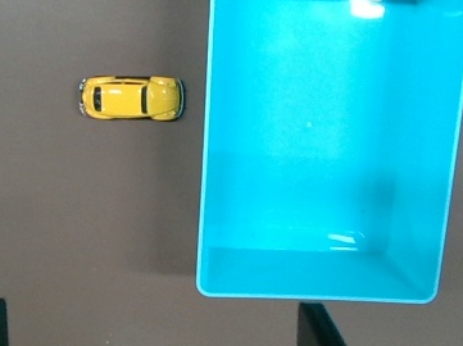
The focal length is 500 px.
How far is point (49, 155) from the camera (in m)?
0.56
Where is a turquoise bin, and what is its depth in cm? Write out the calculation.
Position in the image: (336, 63)
Edge pixels: (205, 126), (457, 139)
Span in pixels = √((457 - 205)² + (139 - 126)²) = 252 px
True span ≈ 24.9 cm
Depth = focal length · true span / span in pixels = 500 · 24.9 / 252 = 49.4 cm
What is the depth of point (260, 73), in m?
0.54
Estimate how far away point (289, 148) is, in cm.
55.5
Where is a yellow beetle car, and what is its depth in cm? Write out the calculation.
Position in the image: (108, 98)
Edge pixels: (80, 98), (184, 98)
Span in pixels = 184 - 80 = 104 px
True span ≈ 10.9 cm
Depth = focal length · true span / span in pixels = 500 · 10.9 / 104 = 52.4 cm
